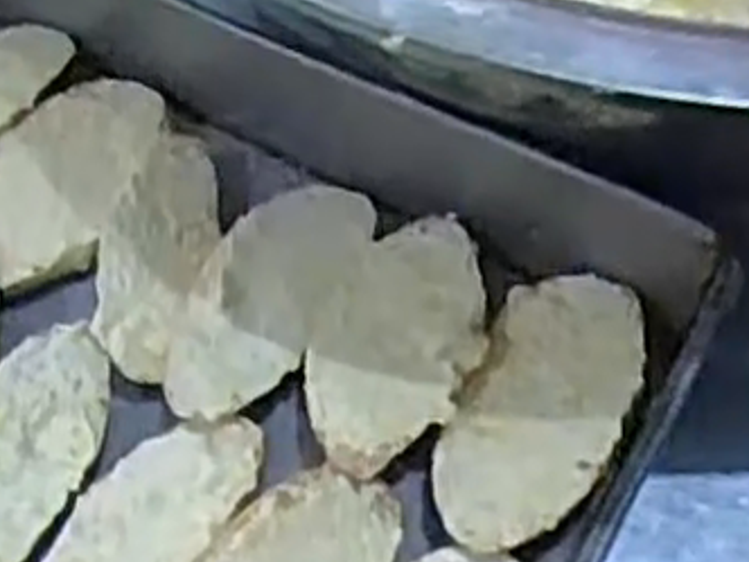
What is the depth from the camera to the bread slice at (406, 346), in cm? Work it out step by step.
Edge pixels: (462, 225), (328, 462)
Real size across the line of sight ~ 7.8 cm
Size in pixels = sqrt((462 - 328)**2 + (462 - 225)**2) = 272 px
Focal length ~ 1490 px
Distance = focal length * real size / size in pixels = 1490 * 7.8 / 272 = 42.7 cm
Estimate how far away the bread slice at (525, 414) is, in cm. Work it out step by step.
Edge pixels: (606, 279), (473, 552)
Real size across the line of sight ~ 8.5 cm
Size in pixels = sqrt((606 - 473)**2 + (552 - 279)**2) = 304 px
Distance = focal length * real size / size in pixels = 1490 * 8.5 / 304 = 41.7 cm
